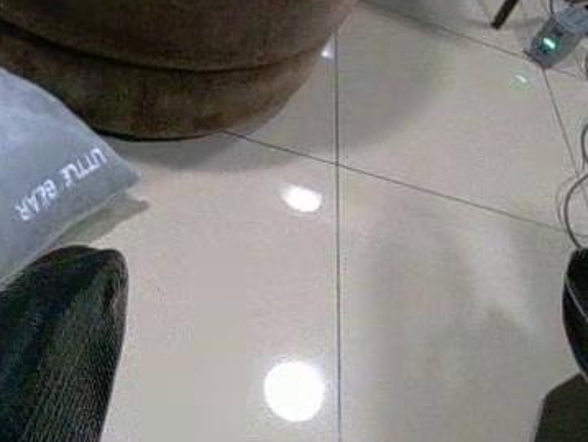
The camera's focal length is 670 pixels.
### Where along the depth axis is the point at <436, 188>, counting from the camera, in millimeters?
1202 mm

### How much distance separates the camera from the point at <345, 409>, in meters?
0.890 m

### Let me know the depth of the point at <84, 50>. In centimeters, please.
84.6 cm

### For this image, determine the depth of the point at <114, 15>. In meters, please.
0.796 m

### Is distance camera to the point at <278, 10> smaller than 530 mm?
no

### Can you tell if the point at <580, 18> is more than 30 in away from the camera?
yes

